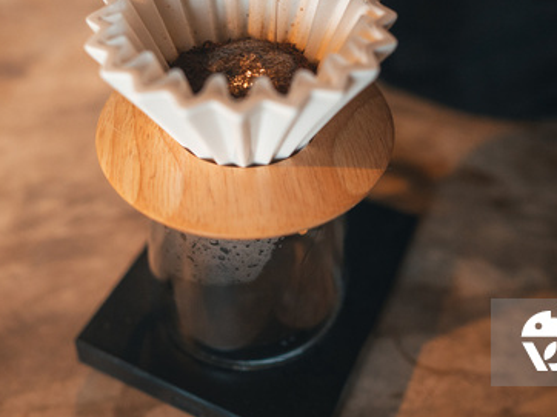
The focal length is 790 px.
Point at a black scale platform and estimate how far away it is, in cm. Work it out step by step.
Pixel: (260, 393)
Opposite edges: (85, 362), (377, 316)
Apparent size = sqrt((377 - 85)^2 + (362 - 316)^2) = 296 px
True size ≈ 14.2 cm
Distance from the camera = focal length * true size / apparent size = 790 * 14.2 / 296 = 37.9 cm
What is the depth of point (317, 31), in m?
0.34
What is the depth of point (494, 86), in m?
0.53
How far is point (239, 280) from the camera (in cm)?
34.2
